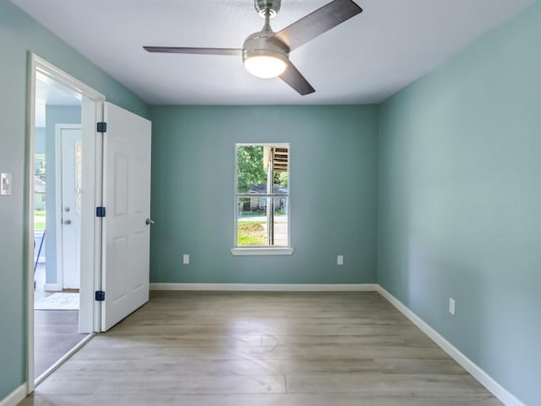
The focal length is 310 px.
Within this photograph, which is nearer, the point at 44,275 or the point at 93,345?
the point at 93,345

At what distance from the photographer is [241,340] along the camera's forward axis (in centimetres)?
268

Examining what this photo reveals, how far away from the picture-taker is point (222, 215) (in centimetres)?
409

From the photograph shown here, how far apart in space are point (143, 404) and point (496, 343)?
226 cm

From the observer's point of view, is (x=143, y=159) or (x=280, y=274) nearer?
(x=143, y=159)

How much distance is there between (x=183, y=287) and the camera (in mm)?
4087

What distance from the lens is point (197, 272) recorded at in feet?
13.4

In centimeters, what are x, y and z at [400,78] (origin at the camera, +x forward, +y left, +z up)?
(301, -127, 122)

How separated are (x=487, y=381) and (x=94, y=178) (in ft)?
11.2

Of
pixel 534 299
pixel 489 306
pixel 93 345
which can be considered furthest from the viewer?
pixel 93 345

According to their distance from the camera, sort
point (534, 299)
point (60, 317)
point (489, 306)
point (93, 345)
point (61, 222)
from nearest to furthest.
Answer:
1. point (534, 299)
2. point (489, 306)
3. point (93, 345)
4. point (60, 317)
5. point (61, 222)

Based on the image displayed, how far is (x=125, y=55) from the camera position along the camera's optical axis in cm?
256

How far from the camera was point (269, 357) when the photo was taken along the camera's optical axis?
7.92 ft

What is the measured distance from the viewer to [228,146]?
4073 mm

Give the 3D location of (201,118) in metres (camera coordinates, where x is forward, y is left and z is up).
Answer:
(4.06, 0.90, 1.10)

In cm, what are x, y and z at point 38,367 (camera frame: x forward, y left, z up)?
(228, 167, -118)

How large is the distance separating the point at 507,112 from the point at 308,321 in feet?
7.77

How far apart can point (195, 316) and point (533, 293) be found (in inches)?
110

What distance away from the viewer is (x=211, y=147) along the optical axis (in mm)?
4074

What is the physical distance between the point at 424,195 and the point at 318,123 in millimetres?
1699

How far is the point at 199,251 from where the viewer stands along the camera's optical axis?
13.4ft

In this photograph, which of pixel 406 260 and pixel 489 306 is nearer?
pixel 489 306

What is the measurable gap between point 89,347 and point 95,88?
7.20 ft
